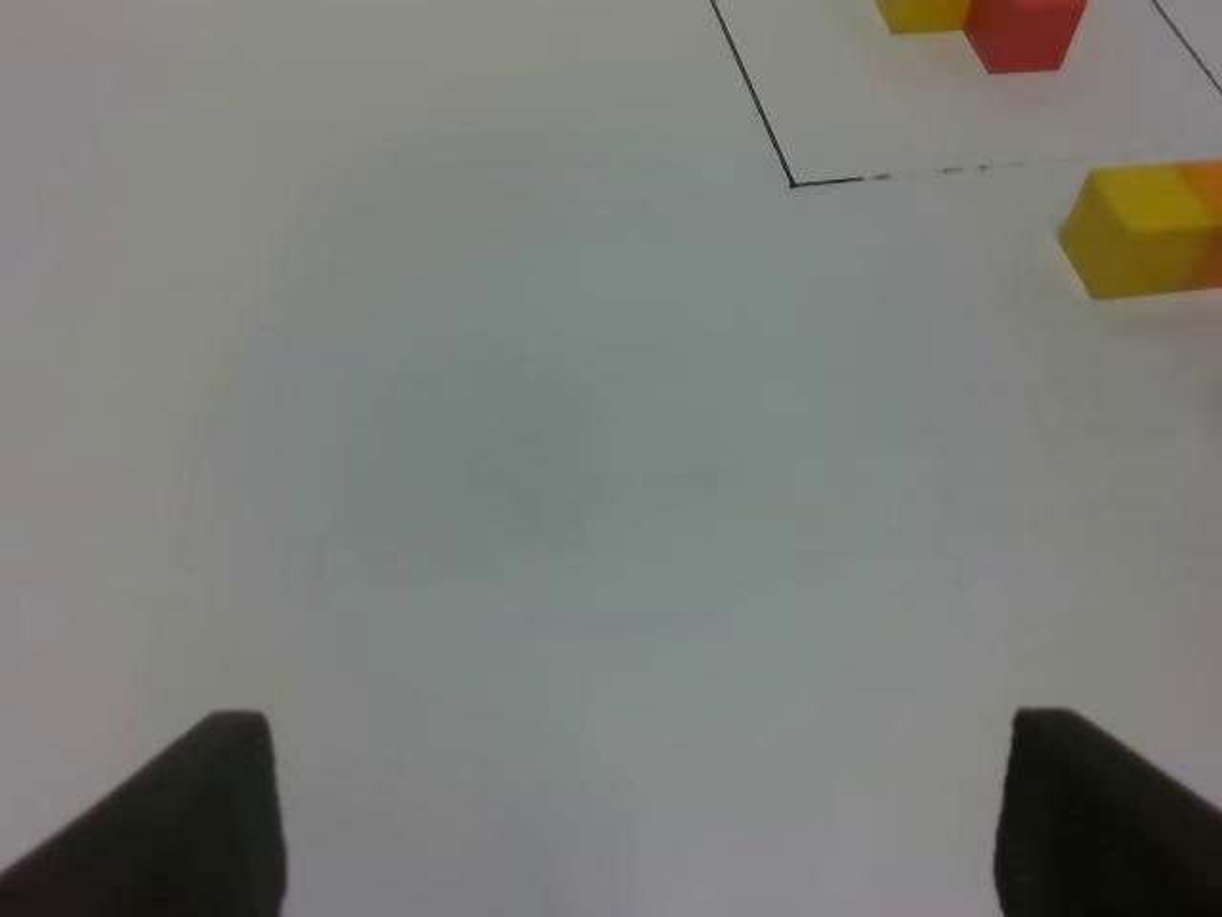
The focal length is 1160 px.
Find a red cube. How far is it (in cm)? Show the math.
Location: (1020, 37)
Opposite edges: (969, 37), (1072, 37)
Apparent size = 1072 - 969 = 103 px
Physical size: about 5.1 cm
Depth = focal length * physical size / apparent size = 1160 * 5.1 / 103 = 57.4 cm
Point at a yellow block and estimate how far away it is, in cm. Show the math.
Location: (1138, 234)
Opposite edges: (1137, 166), (1145, 294)
Apparent size = sqrt((1145 - 1137)^2 + (294 - 166)^2) = 128 px
Physical size: about 5.4 cm
Depth = focal length * physical size / apparent size = 1160 * 5.4 / 128 = 48.9 cm
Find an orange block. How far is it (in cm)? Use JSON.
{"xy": [1203, 176], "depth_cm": 49.6}
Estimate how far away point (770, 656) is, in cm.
39.7
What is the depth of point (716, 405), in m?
0.463
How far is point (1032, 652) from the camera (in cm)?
40.1
